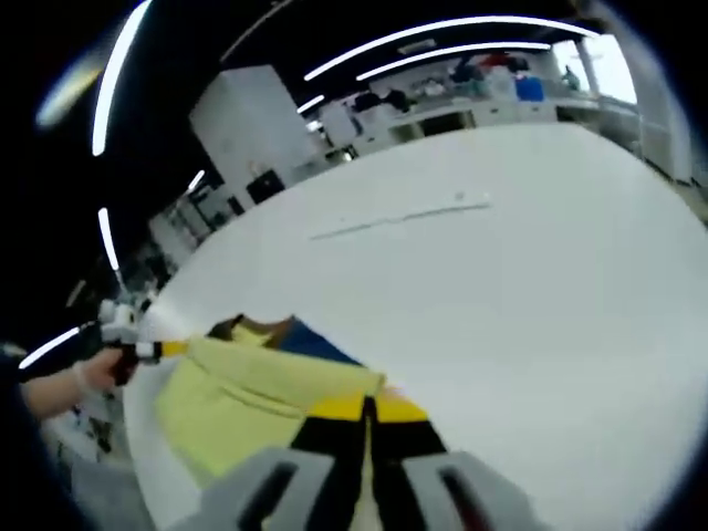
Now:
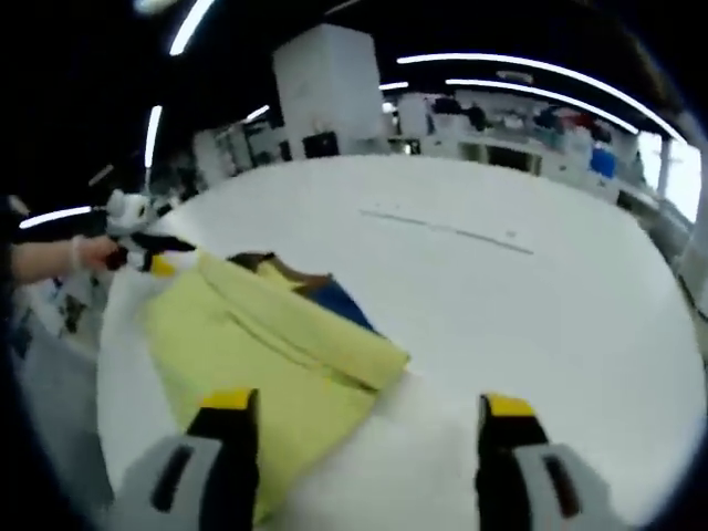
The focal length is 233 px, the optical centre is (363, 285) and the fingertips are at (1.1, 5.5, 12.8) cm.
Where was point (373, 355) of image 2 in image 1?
[346, 385]
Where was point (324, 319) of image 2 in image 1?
[296, 365]
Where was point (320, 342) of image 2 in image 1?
[298, 389]
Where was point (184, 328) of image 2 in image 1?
[189, 414]
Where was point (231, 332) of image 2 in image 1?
[225, 405]
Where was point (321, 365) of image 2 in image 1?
[307, 409]
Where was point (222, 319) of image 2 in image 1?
[216, 395]
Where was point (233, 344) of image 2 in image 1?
[230, 415]
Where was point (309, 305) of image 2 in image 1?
[280, 356]
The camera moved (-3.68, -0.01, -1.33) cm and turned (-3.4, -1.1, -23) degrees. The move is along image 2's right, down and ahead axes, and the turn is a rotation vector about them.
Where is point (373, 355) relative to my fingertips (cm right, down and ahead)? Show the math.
Match in image 1: (346, 385)
Lens distortion: small
Corrected for the turn = (346, 385) rotated by (3.4, 1.1, 23) degrees = (317, 356)
Parallax in x = 317 − 373 = -56 px
Pixels from centre = 317 − 363 = -46 px
Depth = (focal length × move right − pixels from centre × move ahead) ÷ parallax = (233 × (-3.68) − (-46) × (-1.33)) ÷ (-56) = (-857.44 − 61.18) ÷ (-56) = -918.62 ÷ (-56) = 16.4 cm
Right of the camera ≈ 0.7 cm
Down from the camera ≈ 5.1 cm
From the fingertips = (right, down, depth) − fingertips = (0.7, 5.1, 16.4) − (1.1, 5.5, 12.8) = (-0.4, -0.4, 3.6) cm
Between the fingers? no
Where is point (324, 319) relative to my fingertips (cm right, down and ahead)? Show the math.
Match in image 1: (296, 365)
Lens distortion: too large to triangulate
Depth ≈ 19.1 cm
Right of the camera = (x − centre x) × depth ÷ focal length = (324 − 363) × 19.1 ÷ 233 = -3.2 cm
Down from the camera = (y − centre y) × depth ÷ focal length = (319 − 285) × 19.1 ÷ 233 = 2.8 cm
From the fingertips = (right, down, depth) − fingertips = (-3.2, 2.8, 19.1) − (1.1, 5.5, 12.8) = (-4.3, -2.7, 6.3) cm
Between the fingers? no
